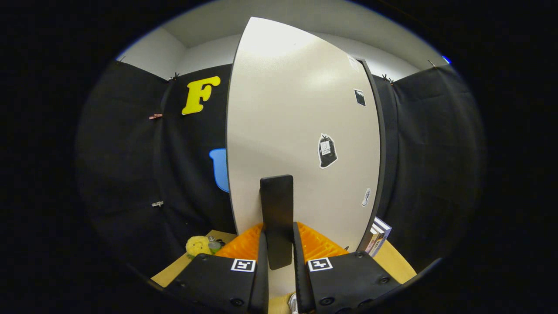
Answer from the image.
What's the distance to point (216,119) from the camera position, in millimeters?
It's about 724mm away.
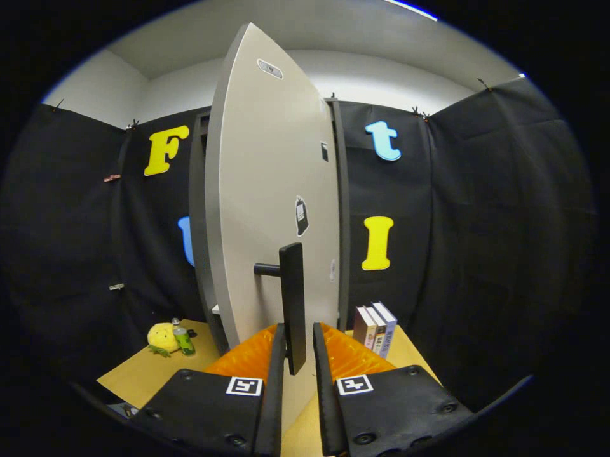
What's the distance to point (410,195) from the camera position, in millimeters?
It's about 967mm away.
